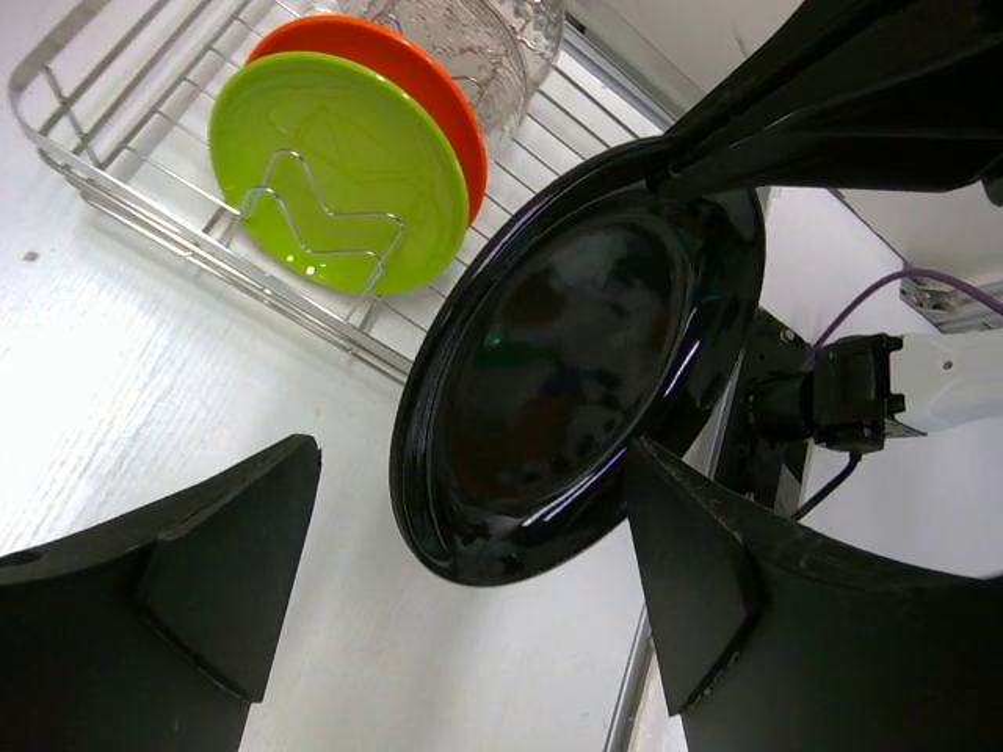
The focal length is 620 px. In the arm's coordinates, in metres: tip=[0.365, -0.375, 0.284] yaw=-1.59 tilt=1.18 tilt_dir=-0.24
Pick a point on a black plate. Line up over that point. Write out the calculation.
Black plate: pixel (564, 376)
Spot straight below the gripper: (438, 458)
Error right in the picture ~ 0.046 m
Error up in the picture ~ 0.030 m
Picture right, in the arm's axes = (cos(yaw), sin(yaw)) = (cos(-1.59), sin(-1.59)) = (-0.019, -1.000)
Picture up, in the arm's axes = (-sin(yaw), cos(yaw)) = (1.000, -0.019)
Move = error right * picture right + error up * picture up = 0.046 * (-0.019, -1.000) + 0.030 * (1.000, -0.019) = (0.029, -0.047) m
Goal = tip + move = (0.365, -0.375) + (0.029, -0.047) = (0.394, -0.422) m
Distance to move = sqrt(0.029**2 + (-0.047)**2) = 0.055 m
Lined up before the move (within 0.02 m)? 0.055 >= 0.02, so no
